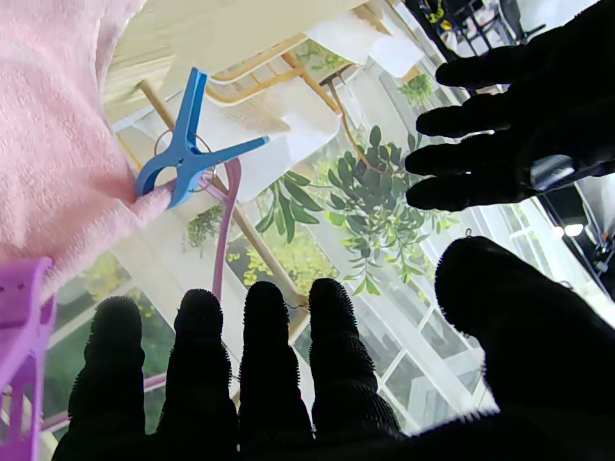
Okay, the surface at (85, 73) versus the surface at (336, 220): which one's closer to the camera? The surface at (85, 73) is in front.
The surface at (223, 89): more than 1000 millimetres from the lens or not? No.
What is the direct line distance between the surface at (85, 73) and the surface at (382, 134)? Best guess: 595 millimetres.
How far back from the lens is the surface at (412, 129)? Its depth is about 807 millimetres.
